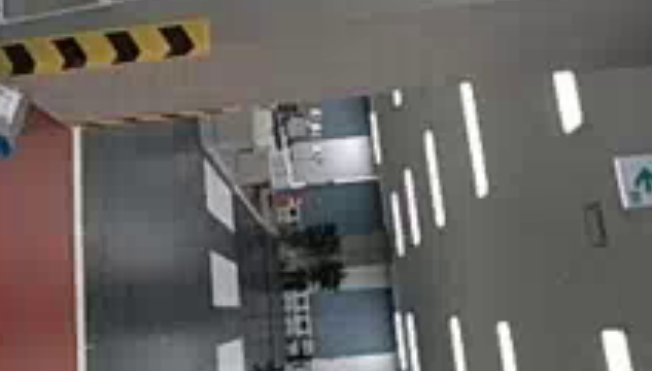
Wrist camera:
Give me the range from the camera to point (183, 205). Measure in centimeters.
Around 574.0cm
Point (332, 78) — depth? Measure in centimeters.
Around 273.6cm
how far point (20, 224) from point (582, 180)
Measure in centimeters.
Around 326.3cm
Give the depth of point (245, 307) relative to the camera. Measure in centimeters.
Around 914.9cm
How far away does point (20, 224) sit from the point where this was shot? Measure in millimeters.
Around 2517mm
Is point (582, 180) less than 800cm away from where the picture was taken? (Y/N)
Y
